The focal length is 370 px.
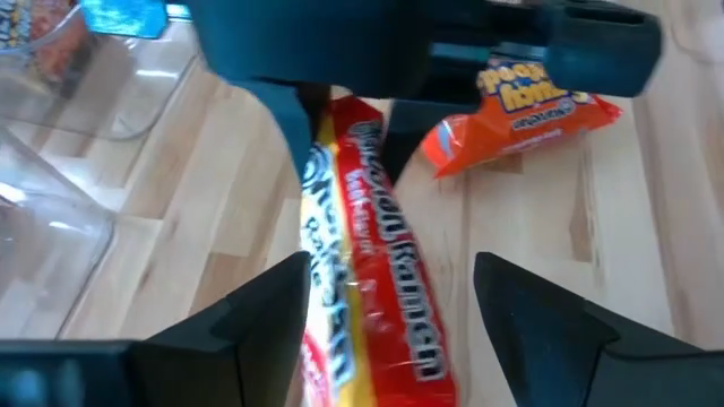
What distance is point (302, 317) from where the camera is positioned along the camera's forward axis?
0.095 meters

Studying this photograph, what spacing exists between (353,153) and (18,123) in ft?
1.209

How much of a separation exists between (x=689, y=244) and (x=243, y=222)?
1.028ft

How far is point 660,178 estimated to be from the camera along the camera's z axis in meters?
0.269

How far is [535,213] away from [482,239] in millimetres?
45

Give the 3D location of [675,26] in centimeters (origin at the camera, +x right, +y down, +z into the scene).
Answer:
(28.3, -16.4, 33.0)

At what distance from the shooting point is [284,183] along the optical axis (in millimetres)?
286

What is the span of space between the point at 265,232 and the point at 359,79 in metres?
0.215

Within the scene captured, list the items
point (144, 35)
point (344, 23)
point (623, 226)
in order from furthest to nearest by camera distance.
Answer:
1. point (623, 226)
2. point (144, 35)
3. point (344, 23)

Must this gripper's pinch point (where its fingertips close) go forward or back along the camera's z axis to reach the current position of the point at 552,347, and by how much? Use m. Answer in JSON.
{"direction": "back", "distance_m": 0.039}

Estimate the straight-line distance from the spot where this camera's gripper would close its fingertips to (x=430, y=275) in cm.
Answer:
14.6

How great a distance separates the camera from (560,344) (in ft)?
0.224

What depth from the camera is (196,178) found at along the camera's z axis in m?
0.293

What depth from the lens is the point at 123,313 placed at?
0.250 meters

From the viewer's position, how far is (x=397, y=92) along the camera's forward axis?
2.98 inches

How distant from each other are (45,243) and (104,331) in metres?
0.092

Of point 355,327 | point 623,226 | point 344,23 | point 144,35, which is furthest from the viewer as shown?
point 623,226

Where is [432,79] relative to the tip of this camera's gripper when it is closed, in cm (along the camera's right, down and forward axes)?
(1.3, -6.3, 1.6)

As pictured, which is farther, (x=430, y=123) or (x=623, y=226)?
(x=623, y=226)

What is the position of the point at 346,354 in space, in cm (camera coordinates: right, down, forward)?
(-0.5, 3.9, 9.5)

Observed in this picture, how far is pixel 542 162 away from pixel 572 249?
70mm

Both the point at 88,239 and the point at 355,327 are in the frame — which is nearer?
the point at 355,327

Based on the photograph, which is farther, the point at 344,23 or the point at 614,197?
the point at 614,197

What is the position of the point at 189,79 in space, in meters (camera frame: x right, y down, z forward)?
(-0.163, -0.118, 0.339)

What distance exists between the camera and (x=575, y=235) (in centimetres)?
25.4

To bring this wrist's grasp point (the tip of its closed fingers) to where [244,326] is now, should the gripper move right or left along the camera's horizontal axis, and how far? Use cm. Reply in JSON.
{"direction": "left", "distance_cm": 3.0}

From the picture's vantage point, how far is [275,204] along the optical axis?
280mm
